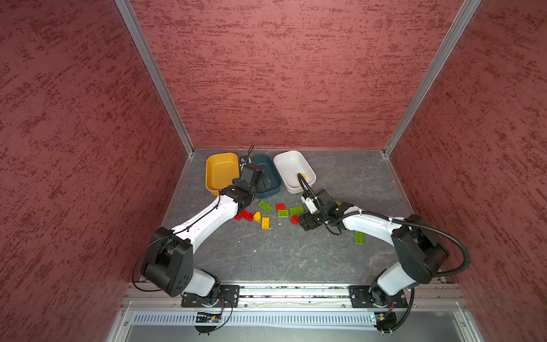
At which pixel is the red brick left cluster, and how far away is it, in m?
(248, 217), 0.946 m
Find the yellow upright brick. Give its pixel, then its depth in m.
(265, 221), 0.942 m
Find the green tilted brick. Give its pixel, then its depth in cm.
(262, 204), 98.5 cm
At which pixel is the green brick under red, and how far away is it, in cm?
(281, 213), 95.9 cm
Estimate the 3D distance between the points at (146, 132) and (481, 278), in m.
1.35
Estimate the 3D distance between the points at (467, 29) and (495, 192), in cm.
59.1
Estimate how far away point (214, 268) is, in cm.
81.6
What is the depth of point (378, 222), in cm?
54.0
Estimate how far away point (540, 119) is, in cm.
53.9
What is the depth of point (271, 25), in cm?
76.3
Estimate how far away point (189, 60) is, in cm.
87.2
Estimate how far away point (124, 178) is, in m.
0.74
